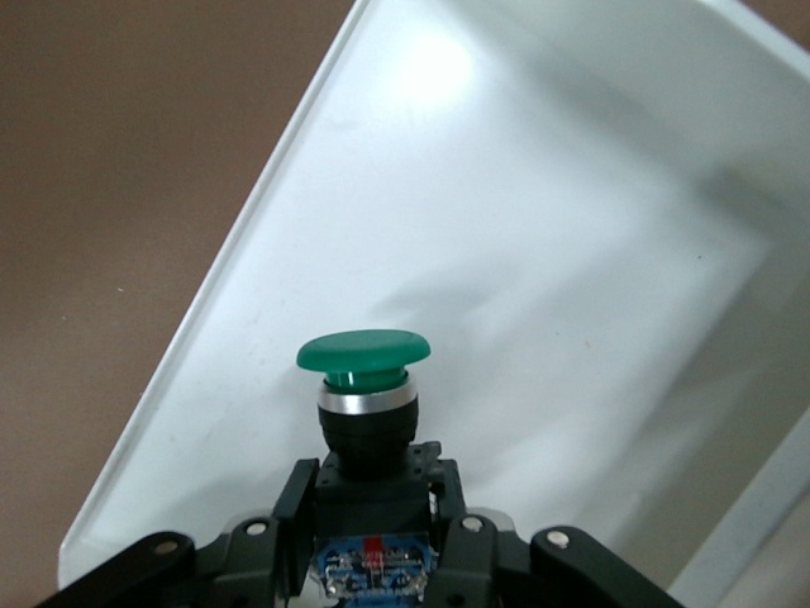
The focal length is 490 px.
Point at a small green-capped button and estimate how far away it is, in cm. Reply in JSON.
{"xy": [363, 361], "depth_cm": 13.6}
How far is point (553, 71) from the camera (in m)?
0.252
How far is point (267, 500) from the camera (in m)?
0.276
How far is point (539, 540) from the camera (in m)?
0.108
